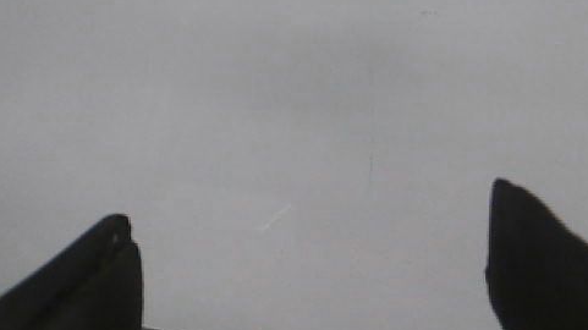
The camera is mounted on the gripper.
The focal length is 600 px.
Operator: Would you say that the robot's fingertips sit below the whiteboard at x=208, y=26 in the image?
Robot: Yes
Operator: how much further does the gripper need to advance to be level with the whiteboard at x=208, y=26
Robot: 9.6 inches
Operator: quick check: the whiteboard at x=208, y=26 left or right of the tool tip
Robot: Left
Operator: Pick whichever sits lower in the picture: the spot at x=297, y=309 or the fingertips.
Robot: The spot at x=297, y=309
